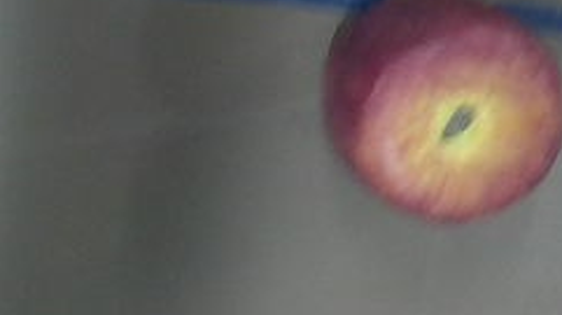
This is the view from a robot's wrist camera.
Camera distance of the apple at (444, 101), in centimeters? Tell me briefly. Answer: The apple at (444, 101) appears at a camera distance of 37.8 centimeters.
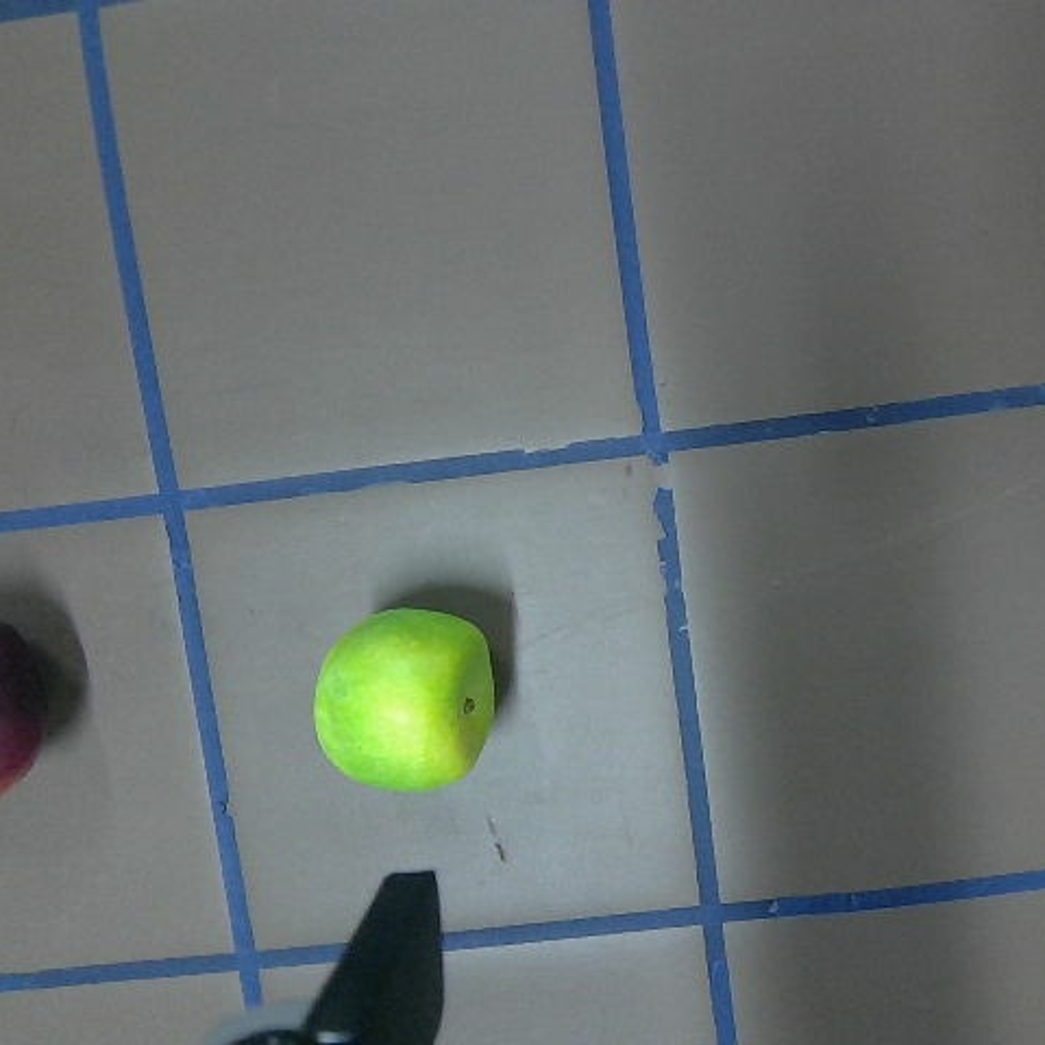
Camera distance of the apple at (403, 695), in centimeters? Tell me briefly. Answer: The apple at (403, 695) appears at a camera distance of 42.7 centimeters.
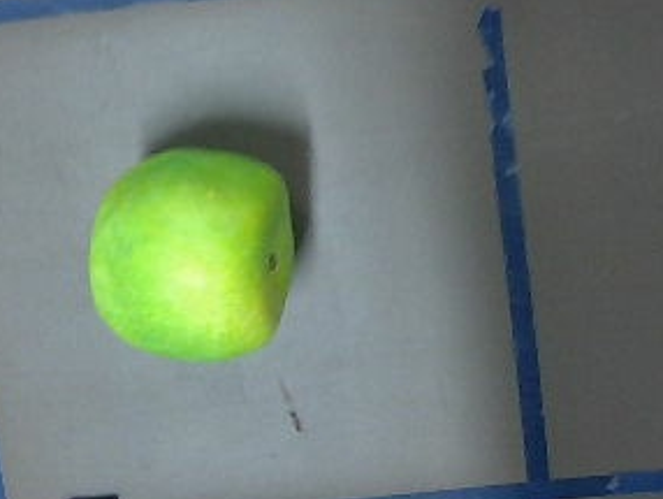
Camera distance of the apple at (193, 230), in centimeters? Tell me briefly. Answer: The apple at (193, 230) appears at a camera distance of 38.2 centimeters.
